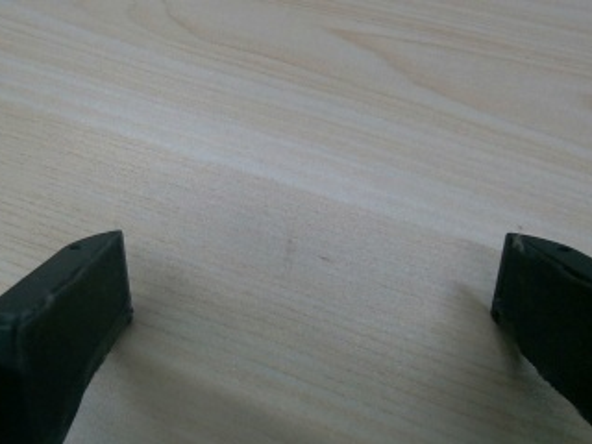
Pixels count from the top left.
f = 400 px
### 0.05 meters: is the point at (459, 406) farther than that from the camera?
yes

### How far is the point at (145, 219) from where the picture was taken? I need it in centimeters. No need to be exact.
roughly 11 centimeters

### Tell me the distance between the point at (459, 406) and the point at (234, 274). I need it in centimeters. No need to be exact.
roughly 6 centimeters

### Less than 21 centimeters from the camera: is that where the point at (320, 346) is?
yes

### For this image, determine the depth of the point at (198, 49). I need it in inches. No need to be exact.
roughly 6 inches

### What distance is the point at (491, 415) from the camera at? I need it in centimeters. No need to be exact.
roughly 9 centimeters

